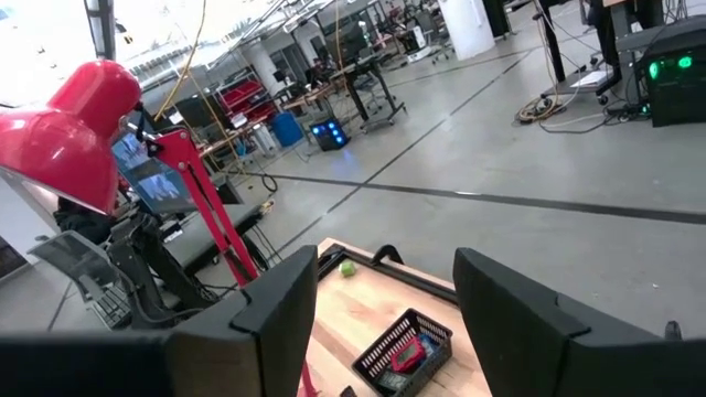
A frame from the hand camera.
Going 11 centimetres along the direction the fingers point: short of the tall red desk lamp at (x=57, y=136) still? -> yep
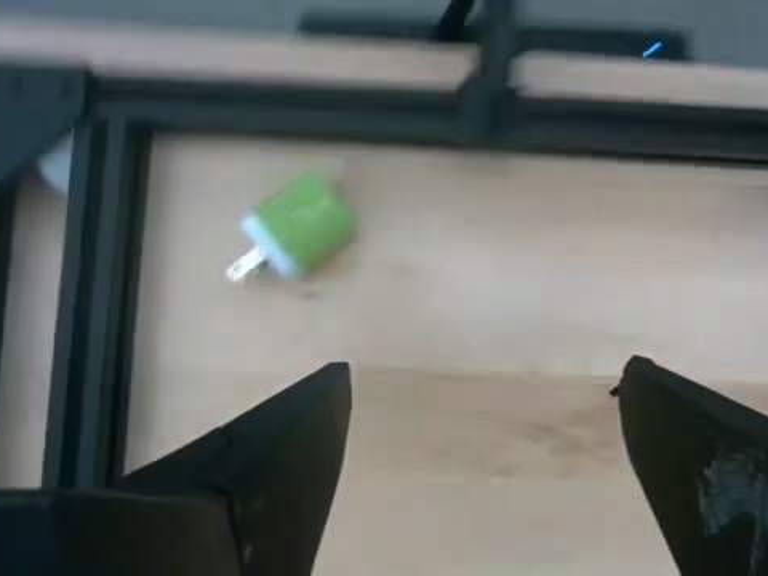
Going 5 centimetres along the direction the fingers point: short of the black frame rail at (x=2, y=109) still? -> yep
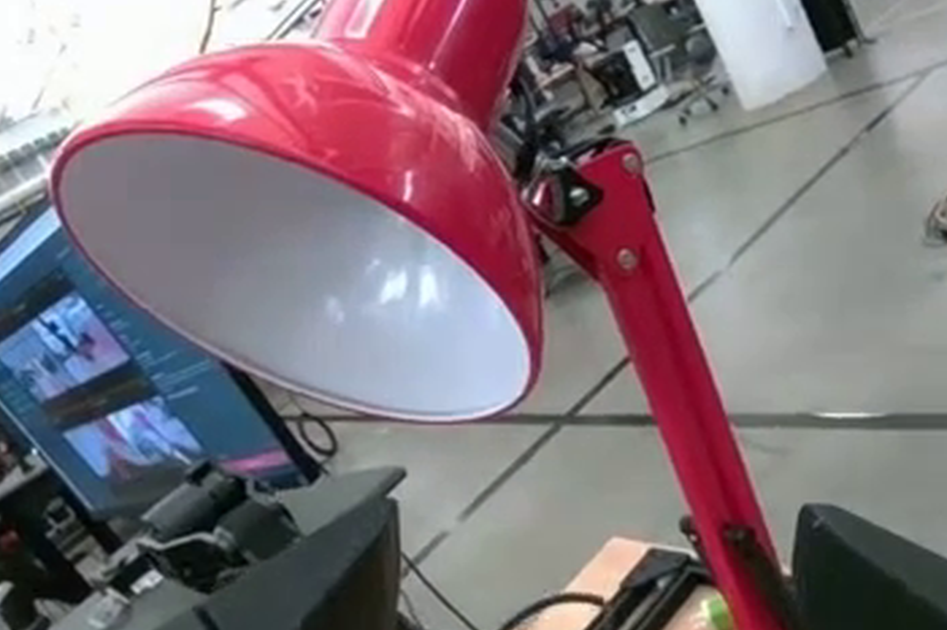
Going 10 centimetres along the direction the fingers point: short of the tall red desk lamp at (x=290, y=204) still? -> yep
